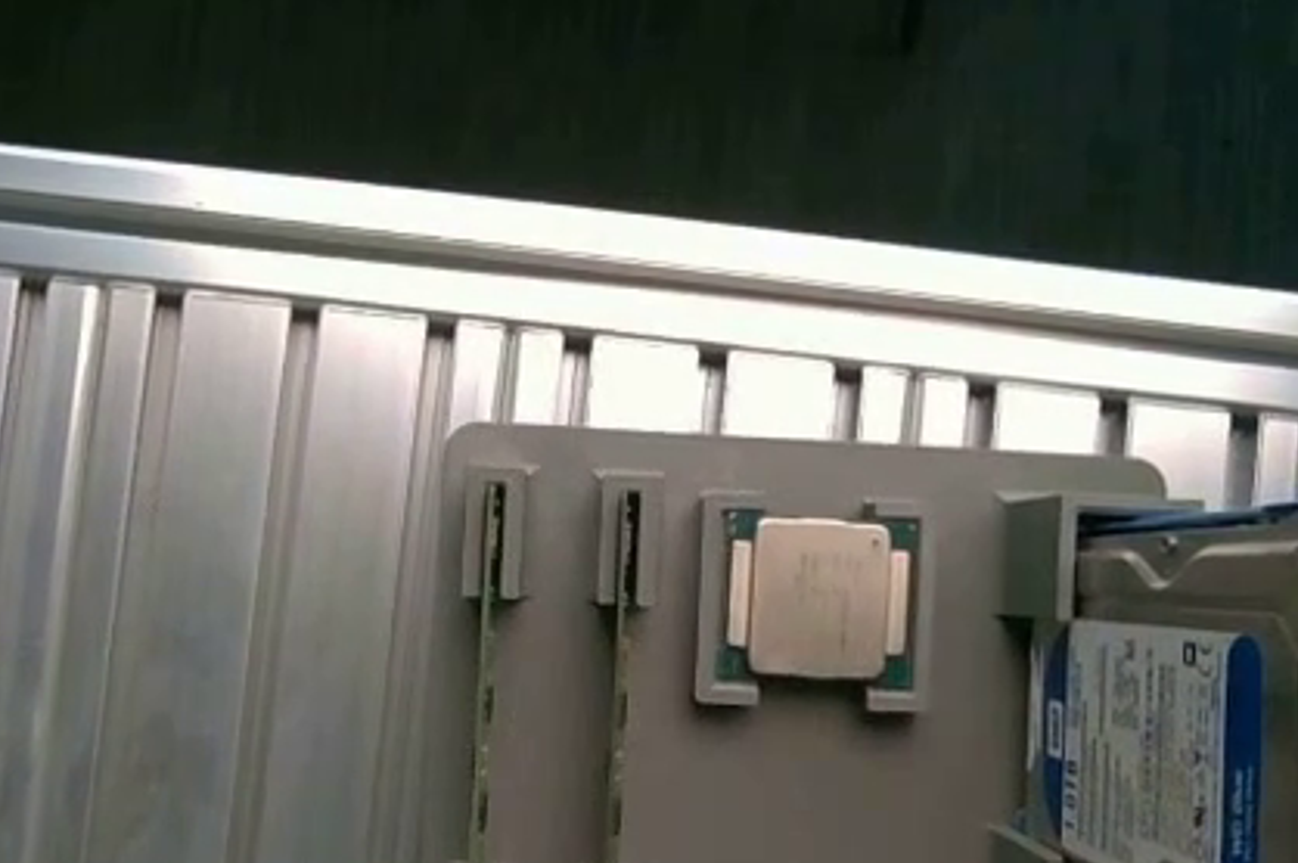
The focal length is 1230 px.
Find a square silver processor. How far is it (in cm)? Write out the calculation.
Location: (821, 572)
Edges: (819, 519), (819, 678)
Apparent size = 678 − 519 = 159 px
Physical size ≈ 4.3 cm
Distance = focal length × physical size ÷ apparent size = 1230 × 4.3 ÷ 159 = 33.3 cm
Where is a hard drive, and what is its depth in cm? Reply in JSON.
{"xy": [1268, 836], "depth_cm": 22.8}
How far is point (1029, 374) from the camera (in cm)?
36.0
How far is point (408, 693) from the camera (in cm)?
35.1
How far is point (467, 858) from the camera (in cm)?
34.2
